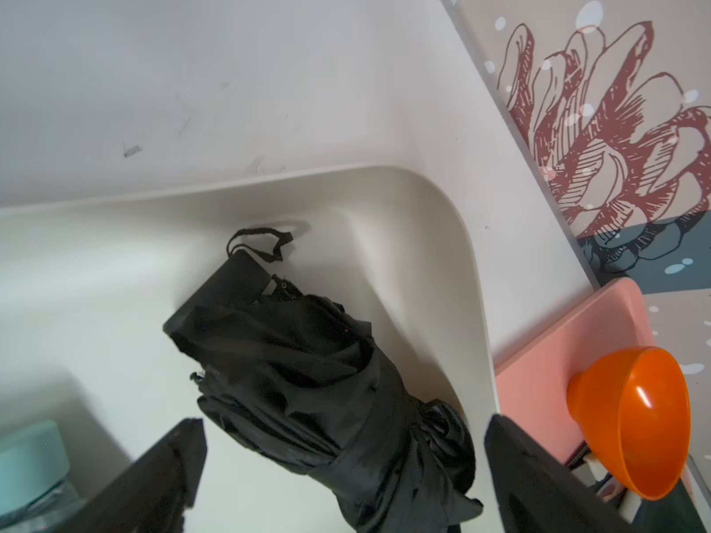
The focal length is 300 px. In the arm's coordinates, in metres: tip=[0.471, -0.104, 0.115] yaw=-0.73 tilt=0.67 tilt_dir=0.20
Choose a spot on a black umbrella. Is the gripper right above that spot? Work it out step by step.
Black umbrella: pixel (302, 387)
Going straight down, the gripper lands at: (311, 393)
Error right in the picture ≈ -0.003 m
Error up in the picture ≈ 0.002 m
Picture right, in the arm's axes = (cos(yaw), sin(yaw)) = (cos(-0.73), sin(-0.73)) = (0.745, -0.667)
Picture up, in the arm's axes = (-sin(yaw), cos(yaw)) = (0.667, 0.745)
Move = error right × picture right + error up × picture up = -0.003 × (0.745, -0.667) + 0.002 × (0.667, 0.745) = (-0.001, 0.003) m
Goal = tip + move = (0.471, -0.104) + (-0.001, 0.003) = (0.470, -0.101) m
Length of the move = √((-0.001)² + 0.003²) = 0.003 m
Lined up (within 0.02 m)? 0.003 < 0.02, so yes
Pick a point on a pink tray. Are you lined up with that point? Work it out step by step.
Pink tray: pixel (605, 326)
Going straight down, the gripper lands at: (311, 393)
Error right in the picture ≈ 0.335 m
Error up in the picture ≈ -0.004 m
Picture right, in the arm's axes = (cos(yaw), sin(yaw)) = (cos(-0.73), sin(-0.73)) = (0.745, -0.667)
Picture up, in the arm's axes = (-sin(yaw), cos(yaw)) = (0.667, 0.745)
Move = error right × picture right + error up × picture up = 0.335 × (0.745, -0.667) + (-0.004) × (0.667, 0.745) = (0.247, -0.226) m
Goal = tip + move = (0.471, -0.104) + (0.247, -0.226) = (0.718, -0.330) m
Length of the move = √(0.247² + (-0.226)²) = 0.335 m
Lined up (within 0.02 m)? 0.335 ≥ 0.02, so no
